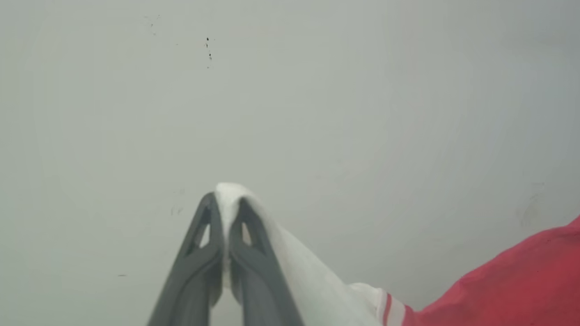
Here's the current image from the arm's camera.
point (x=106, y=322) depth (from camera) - 52.1 centimeters
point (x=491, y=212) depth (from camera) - 73.3 centimeters
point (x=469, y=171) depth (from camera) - 71.3 centimeters
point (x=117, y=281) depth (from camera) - 52.4 centimeters
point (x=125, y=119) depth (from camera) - 52.1 centimeters
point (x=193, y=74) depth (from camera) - 55.3 centimeters
